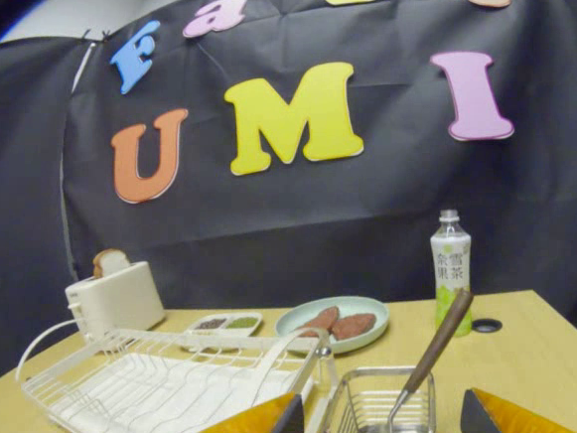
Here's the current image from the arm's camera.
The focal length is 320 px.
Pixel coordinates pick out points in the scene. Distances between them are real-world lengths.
Measure the straight-line distance from the point at (166,108) to the point at (162,215).
15.2 inches
Measure the straight-line distance from the point at (418,72) to the point at (298,203).
19.0 inches
Measure the straight-line distance from the point at (244,119) to the point at (381,136).
14.4 inches
Say whether the point at (418,72) sits closer to the lens than the point at (244,119) does.
Yes
closer one? the point at (162,215) / the point at (294,264)
The point at (294,264)
Tell me the distance from the viewpoint to the point at (298,203).
30.6 inches
Along the viewing direction, how far away is the point at (166,108)?
36.2 inches
